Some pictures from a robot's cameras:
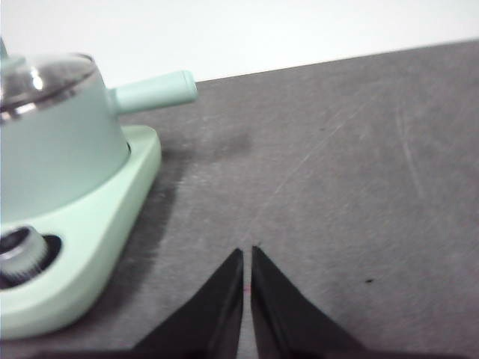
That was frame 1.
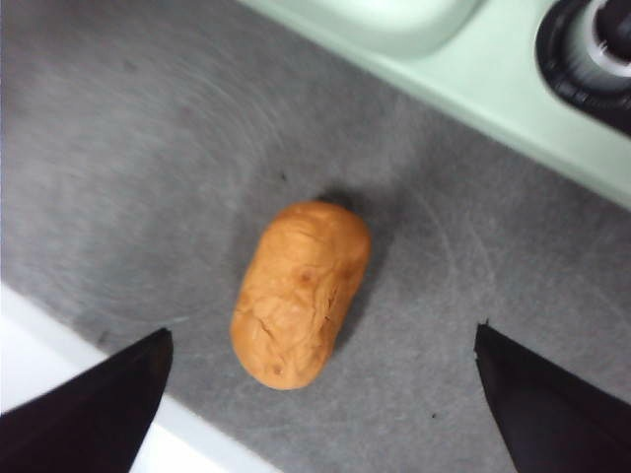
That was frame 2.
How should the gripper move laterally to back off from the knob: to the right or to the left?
left

